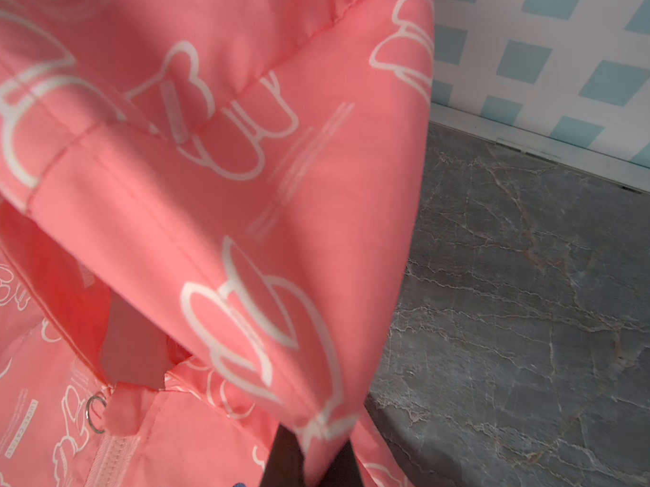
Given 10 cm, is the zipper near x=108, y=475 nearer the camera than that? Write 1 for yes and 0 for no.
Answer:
0
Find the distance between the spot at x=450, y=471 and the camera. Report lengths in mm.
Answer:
Approx. 207 mm.
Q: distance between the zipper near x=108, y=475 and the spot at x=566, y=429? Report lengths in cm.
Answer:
Approx. 30.7 cm.
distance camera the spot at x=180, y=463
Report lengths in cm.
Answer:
Approx. 21.6 cm.
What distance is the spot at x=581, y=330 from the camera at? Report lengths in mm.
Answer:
Approx. 226 mm.
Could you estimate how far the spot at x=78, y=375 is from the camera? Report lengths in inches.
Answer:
Approx. 9.8 in.
